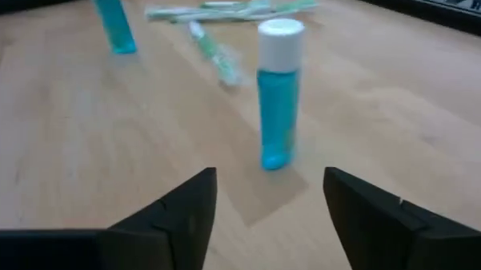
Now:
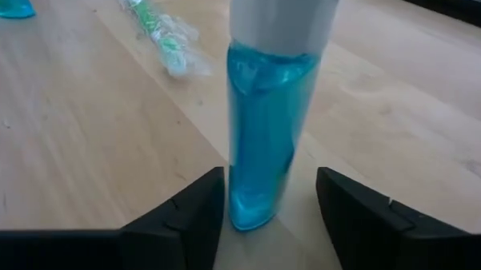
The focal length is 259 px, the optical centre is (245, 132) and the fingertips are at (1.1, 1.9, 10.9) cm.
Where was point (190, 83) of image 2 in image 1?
[239, 89]
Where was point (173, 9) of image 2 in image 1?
[224, 39]
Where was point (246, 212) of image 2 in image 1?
[269, 159]
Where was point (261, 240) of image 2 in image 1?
[280, 176]
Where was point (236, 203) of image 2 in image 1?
[264, 154]
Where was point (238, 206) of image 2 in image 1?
[265, 156]
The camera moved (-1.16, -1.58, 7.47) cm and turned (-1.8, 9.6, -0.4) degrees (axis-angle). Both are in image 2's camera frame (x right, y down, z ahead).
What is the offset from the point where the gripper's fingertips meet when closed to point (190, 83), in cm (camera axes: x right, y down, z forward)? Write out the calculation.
Match in image 1: (239, 89)
Lens distortion: small
Without the rotation = (239, 89) rotated by (1.8, -9.6, 0.4) degrees = (195, 80)
Parallax in x = 195 − 190 = 5 px, too small to triangulate
Estimated depth ≈ 14.6 cm
Right of the camera = (x − centre x) × depth / focal length = (190 − 245) × 14.6 / 259 = -3.1 cm
Down from the camera = (y − centre y) × depth / focal length = (83 − 132) × 14.6 / 259 = -2.8 cm
Offset = (right, down, depth) − fingertips = (-3.1, -2.8, 14.6) − (1.1, 1.9, 10.9) = (-4.2, -4.7, 3.7) cm
Between the fingers? no
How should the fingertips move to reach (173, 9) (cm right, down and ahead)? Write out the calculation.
Match in image 1: (224, 39)
Lens distortion: small
Without the rotation = (224, 39) rotated by (1.8, -9.6, 0.4) degrees = (179, 27)
Parallax in y = 27 − 9 = 18 px
Pixels from centre = 27 − 132 = -105 px
Depth = (focal length × move down − pixels from centre × move ahead) / parallax = (259 × (-1.58) − (-105) × 7.47) / 18 = (-409.22 − (-784.35)) / 18 = 375.13 / 18 = 20.8 cm
Right of the camera = (x − centre x) × depth / focal length = (173 − 245) × 20.8 / 259 = -5.8 cm
Down from the camera = (y − centre y) × depth / focal length = (9 − 132) × 20.8 / 259 = -9.9 cm
Offset = (right, down, depth) − fingertips = (-5.8, -9.9, 20.8) − (1.1, 1.9, 10.9) = (-6.9, -11.8, 9.9) cm
Between the fingers? no
